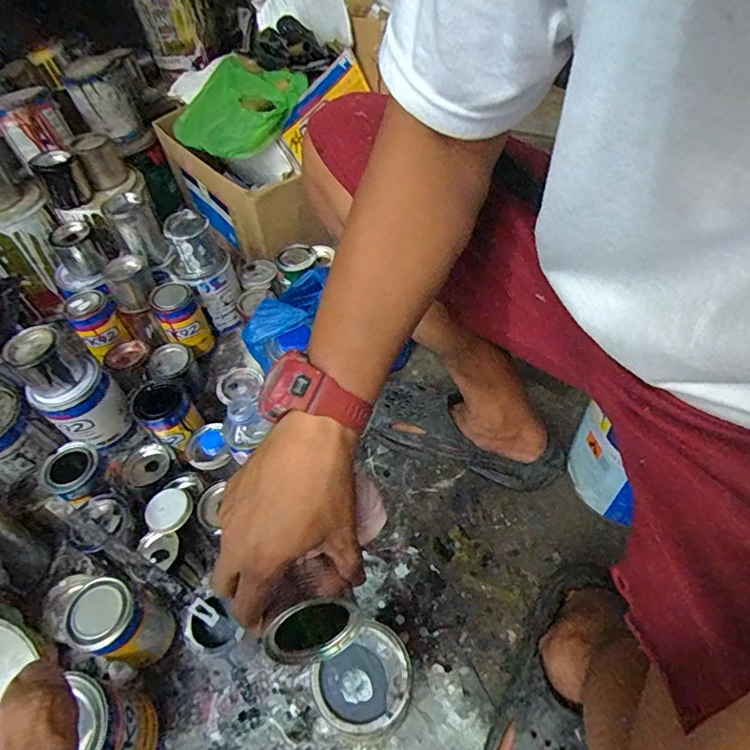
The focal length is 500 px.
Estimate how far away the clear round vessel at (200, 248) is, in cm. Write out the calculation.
Endpoints: (181, 210), (212, 274)
Real span ≈ 12.1 cm
Apparent span = √((212 − 181)² + (274 − 210)²) = 71 px
Distance = focal length × real span ÷ apparent span = 500 × 12.1 ÷ 71 = 85.2 cm
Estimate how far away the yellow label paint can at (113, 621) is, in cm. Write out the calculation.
Endpoints: (71, 601), (169, 650)
Real span ≈ 12.4 cm
Apparent span = √((169 − 71)² + (650 − 601)²) = 110 px
Distance = focal length × real span ÷ apparent span = 500 × 12.4 ÷ 110 = 56.4 cm
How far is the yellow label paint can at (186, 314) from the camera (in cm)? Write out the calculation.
Endpoints: (162, 284), (202, 356)
Real span ≈ 14.3 cm
Apparent span = √((202 − 162)² + (356 − 284)²) = 82 px
Distance = focal length × real span ÷ apparent span = 500 × 14.3 ÷ 82 = 87.2 cm
